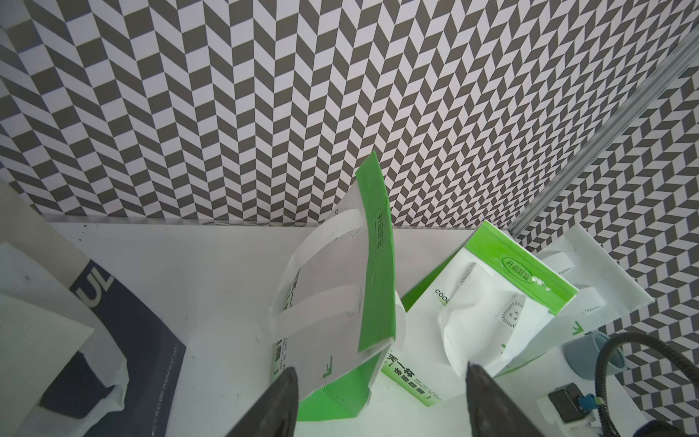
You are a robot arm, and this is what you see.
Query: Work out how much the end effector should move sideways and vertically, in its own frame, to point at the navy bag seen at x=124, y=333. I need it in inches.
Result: Left by 8.5 inches, down by 3.1 inches.
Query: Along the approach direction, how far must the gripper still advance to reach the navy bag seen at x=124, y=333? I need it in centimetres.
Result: 9.2 centimetres.
